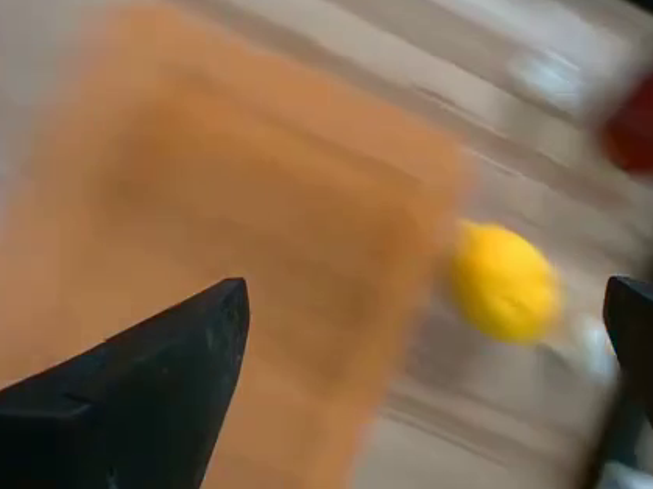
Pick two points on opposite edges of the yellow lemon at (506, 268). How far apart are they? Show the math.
Actual size ≈ 6.0 cm
Edges: (506, 229), (506, 340)
Apparent size = 340 − 229 = 111 px
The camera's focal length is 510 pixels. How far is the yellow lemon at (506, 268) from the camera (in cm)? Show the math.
Depth = focal length × actual size ÷ apparent size = 510 × 6.0 ÷ 111 = 27.6 cm
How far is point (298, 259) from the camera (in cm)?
29.3
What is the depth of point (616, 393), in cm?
31.1
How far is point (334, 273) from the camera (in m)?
0.295
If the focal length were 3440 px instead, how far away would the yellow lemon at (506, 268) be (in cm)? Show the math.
Depth = focal length × actual size ÷ apparent size = 3440 × 6.0 ÷ 111 = 185.9 cm
